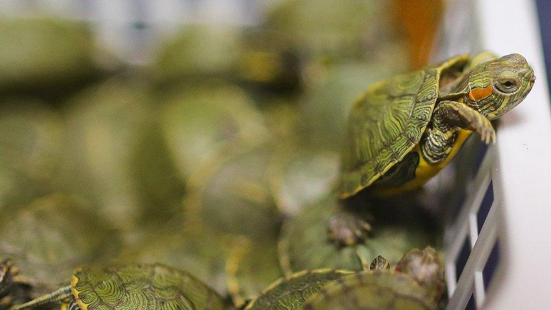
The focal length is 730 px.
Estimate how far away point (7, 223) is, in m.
0.242
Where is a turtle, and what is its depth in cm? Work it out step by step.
Location: (422, 128)
Endpoints: (328, 225), (516, 53)
Apparent span = sqrt((516 - 328)^2 + (225 - 53)^2) = 255 px
Real span: about 7.0 cm
Distance from the camera = focal length * real span / apparent span = 730 * 7.0 / 255 = 20.0 cm
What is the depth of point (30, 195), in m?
0.270
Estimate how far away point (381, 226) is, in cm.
23.0
